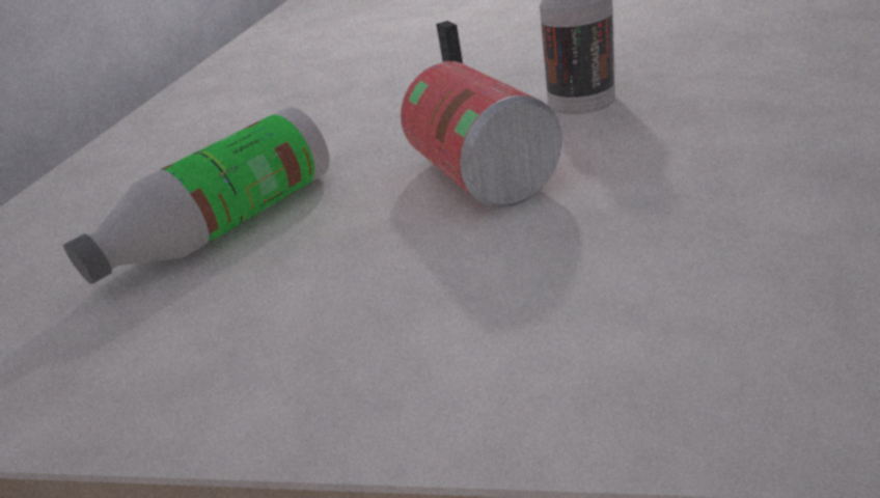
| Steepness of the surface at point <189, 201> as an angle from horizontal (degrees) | 63 degrees |
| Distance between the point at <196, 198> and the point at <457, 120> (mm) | 179mm |
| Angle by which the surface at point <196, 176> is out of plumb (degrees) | 51 degrees |
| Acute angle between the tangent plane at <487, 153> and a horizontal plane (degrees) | 90 degrees |
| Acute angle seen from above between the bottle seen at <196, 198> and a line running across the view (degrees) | 49 degrees |
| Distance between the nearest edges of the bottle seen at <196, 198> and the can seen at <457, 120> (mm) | 59mm |
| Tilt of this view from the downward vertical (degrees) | 57 degrees |
